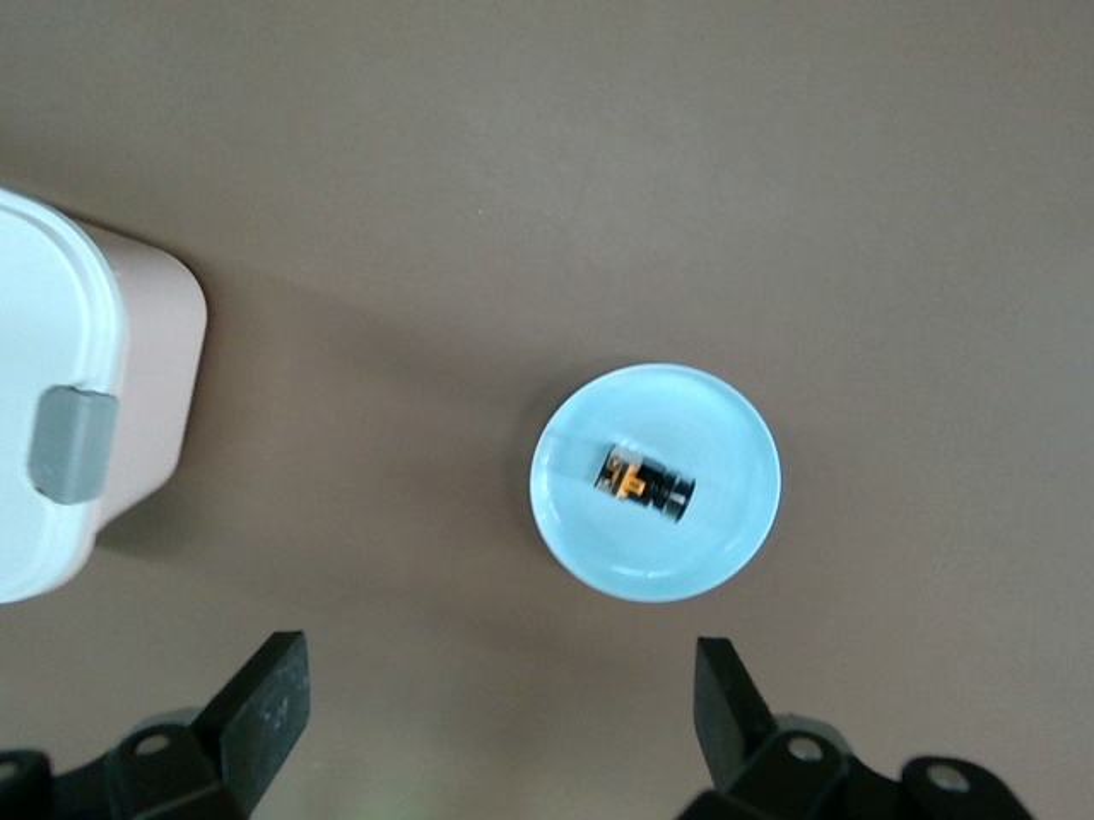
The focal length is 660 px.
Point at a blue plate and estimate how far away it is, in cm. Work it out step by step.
Location: (674, 414)
Edges: (530, 482), (780, 482)
Size in the image = 780 - 530 = 250 px
Physical size: about 18.4 cm
Distance = focal length * physical size / size in the image = 660 * 18.4 / 250 = 48.6 cm
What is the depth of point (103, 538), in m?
0.54
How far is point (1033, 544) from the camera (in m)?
0.50
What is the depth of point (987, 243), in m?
0.46
